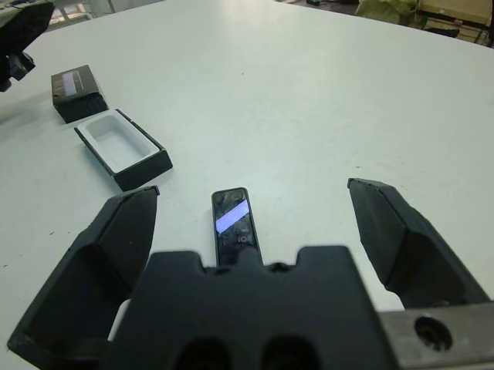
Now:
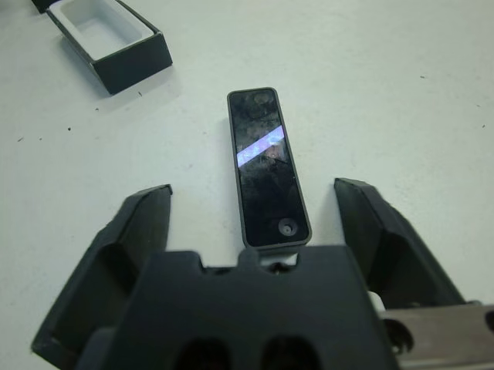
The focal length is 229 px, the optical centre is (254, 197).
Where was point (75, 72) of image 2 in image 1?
[96, 175]
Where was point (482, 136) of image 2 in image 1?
hidden
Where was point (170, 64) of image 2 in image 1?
[171, 167]
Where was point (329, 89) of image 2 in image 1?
[288, 181]
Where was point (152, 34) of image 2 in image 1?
[158, 150]
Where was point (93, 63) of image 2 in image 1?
[114, 175]
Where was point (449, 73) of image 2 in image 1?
[378, 162]
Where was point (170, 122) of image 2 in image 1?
[169, 213]
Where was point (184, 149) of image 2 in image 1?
[180, 235]
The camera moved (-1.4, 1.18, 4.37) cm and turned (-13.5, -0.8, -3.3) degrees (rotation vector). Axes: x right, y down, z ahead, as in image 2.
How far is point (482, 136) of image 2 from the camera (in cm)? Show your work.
In image 1: hidden, so can't triangulate
Depth ≈ 13.2 cm
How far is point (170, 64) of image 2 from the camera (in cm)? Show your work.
In image 1: (171, 167)
Lens distortion: small
Corrected for the turn = (171, 167) rotated by (13.5, 0.8, 3.3) degrees = (173, 105)
Shift in y = 105 - 64 = 41 px
Pixels from centre = 105 - 197 = -92 px
Depth = (focal length * move down - pixels from centre * move ahead) / shift = (229 * 1.18 - (-92) * 4.37) / 41 = (270.22 - (-402.04)) / 41 = 672.26 / 41 = 16.4 cm
